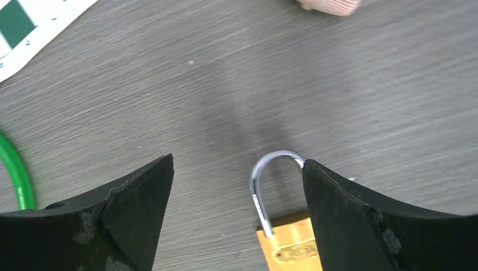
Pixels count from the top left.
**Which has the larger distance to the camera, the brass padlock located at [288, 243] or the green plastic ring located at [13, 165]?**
the green plastic ring

